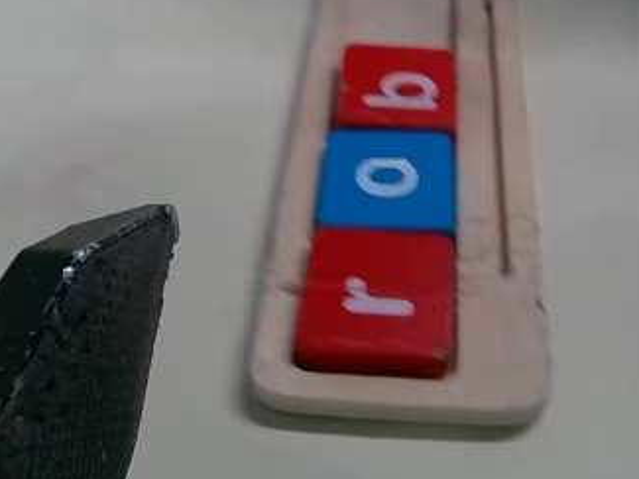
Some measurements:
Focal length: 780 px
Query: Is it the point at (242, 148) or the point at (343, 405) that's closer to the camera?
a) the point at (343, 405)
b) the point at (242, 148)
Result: a)
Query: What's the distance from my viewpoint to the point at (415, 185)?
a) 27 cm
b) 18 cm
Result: b)
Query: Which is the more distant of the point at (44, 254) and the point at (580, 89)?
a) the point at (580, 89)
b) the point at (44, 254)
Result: a)
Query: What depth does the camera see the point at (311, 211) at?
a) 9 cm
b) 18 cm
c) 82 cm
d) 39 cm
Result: b)
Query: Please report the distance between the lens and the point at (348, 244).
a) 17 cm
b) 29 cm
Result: a)
